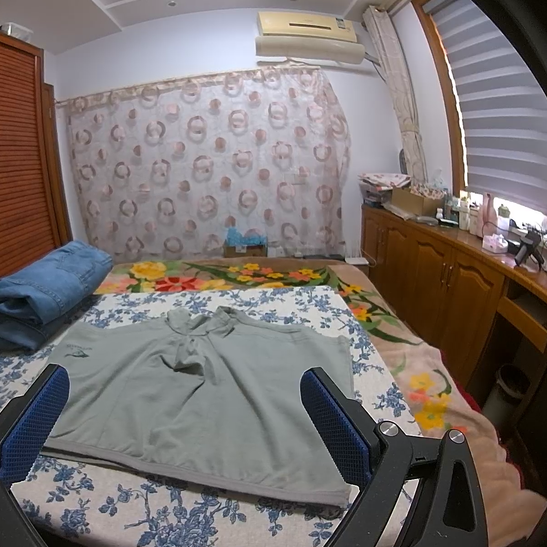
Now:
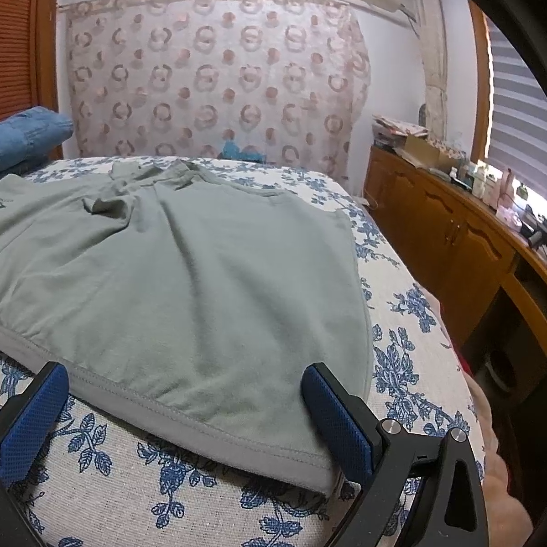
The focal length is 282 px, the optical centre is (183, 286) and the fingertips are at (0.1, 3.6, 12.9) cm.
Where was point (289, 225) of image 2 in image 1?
[308, 361]
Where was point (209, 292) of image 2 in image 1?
[271, 426]
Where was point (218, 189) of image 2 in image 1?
[255, 333]
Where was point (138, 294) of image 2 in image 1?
[231, 432]
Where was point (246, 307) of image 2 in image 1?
[291, 430]
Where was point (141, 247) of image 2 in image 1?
[222, 399]
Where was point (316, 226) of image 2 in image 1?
[326, 358]
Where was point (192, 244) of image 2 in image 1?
[252, 393]
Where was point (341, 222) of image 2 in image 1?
[343, 347]
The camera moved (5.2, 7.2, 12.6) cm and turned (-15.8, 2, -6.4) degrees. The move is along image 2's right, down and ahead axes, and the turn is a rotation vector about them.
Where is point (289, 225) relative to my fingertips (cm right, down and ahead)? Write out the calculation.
Match in image 1: (308, 361)
Lens distortion: too large to triangulate
Depth by eye ≈ 22.7 cm
Right of the camera ≈ 9.1 cm
Down from the camera ≈ -5.3 cm
Offset = (right, down, depth) − fingertips = (9.1, -5.3, 22.7) − (0.1, 3.6, 12.9) = (9.0, -8.9, 9.8) cm
Between the fingers? no
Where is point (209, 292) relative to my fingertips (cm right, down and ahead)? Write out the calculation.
Match in image 1: (271, 426)
Lens distortion: too large to triangulate
Depth by eye ≈ 15.8 cm
Right of the camera = (x − centre x) × depth / focal length = (209 − 183) × 15.8 / 282 = 1.5 cm
Down from the camera = (y − centre y) × depth / focal length = (292 − 286) × 15.8 / 282 = 0.3 cm
Offset = (right, down, depth) − fingertips = (1.5, 0.3, 15.8) − (0.1, 3.6, 12.9) = (1.4, -3.3, 2.9) cm
Between the fingers? no
